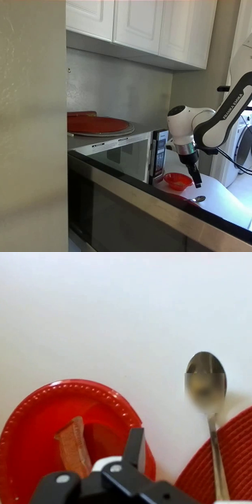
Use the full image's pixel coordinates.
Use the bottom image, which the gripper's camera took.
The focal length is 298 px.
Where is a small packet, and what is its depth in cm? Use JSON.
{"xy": [75, 447], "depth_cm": 28.7}
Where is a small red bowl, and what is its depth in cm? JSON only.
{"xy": [27, 443], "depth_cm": 27.9}
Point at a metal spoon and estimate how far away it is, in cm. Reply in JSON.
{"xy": [219, 463], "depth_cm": 26.0}
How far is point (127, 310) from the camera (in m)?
0.30
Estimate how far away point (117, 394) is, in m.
0.25
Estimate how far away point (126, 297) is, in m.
0.30
